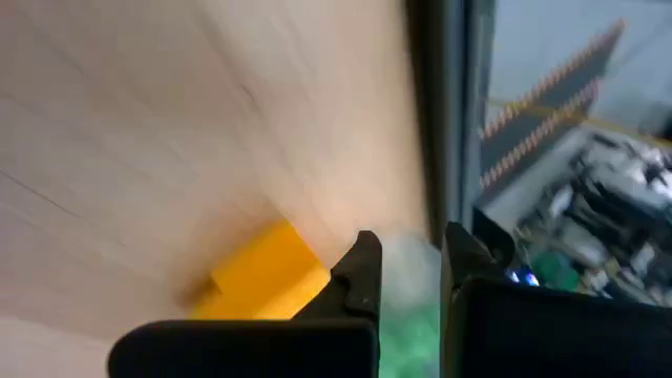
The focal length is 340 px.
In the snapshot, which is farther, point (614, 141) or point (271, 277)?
point (614, 141)

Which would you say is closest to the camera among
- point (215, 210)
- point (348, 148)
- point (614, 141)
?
point (215, 210)

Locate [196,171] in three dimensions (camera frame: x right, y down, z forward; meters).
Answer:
(-0.043, -0.006, 0.104)

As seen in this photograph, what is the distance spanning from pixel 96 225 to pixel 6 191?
0.021 m

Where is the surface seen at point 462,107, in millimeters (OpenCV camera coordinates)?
(52, -36, 143)

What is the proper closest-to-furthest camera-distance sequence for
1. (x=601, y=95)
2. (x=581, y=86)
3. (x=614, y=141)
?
1. (x=581, y=86)
2. (x=601, y=95)
3. (x=614, y=141)

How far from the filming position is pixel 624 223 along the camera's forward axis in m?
3.064

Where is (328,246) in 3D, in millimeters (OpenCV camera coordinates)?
(-5, 28, 173)

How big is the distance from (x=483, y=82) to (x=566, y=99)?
103.82 inches

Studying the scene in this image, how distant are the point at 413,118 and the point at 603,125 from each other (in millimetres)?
3828

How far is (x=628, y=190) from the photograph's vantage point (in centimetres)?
321.6

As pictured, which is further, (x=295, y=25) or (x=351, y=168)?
(x=351, y=168)

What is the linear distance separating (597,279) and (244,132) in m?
4.345

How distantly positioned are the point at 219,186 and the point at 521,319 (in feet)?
0.309

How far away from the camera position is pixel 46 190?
8.2 cm

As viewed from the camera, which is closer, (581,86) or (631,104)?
(581,86)

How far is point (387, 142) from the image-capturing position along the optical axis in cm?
15.2

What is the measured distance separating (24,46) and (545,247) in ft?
14.697

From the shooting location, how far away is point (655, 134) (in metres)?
3.592

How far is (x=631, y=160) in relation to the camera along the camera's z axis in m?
3.378

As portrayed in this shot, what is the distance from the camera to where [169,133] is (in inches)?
3.61

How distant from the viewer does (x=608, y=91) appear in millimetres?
2600

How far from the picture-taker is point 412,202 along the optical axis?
199 millimetres
